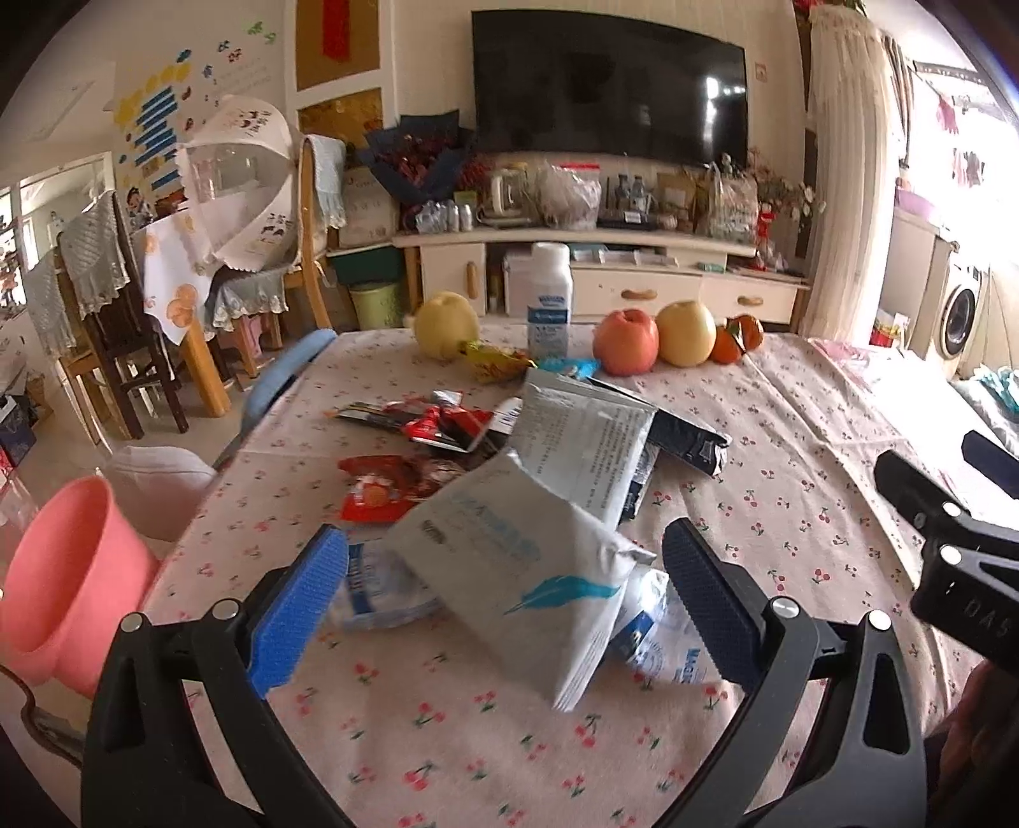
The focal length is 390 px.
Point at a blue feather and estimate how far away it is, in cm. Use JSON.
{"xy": [557, 590], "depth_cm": 16.8}
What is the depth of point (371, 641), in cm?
19.4
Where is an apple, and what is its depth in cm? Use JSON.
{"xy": [624, 349], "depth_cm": 39.5}
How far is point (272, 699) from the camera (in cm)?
15.3
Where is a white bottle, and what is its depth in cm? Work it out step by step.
Position in the image: (549, 280)
Edges: (526, 301), (571, 301)
Size in pixels = 571 − 526 = 45 px
Real size ≈ 4.9 cm
Distance from the camera = focal length × real size ÷ size in pixels = 390 × 4.9 ÷ 45 = 42.5 cm
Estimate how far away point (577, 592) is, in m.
0.165
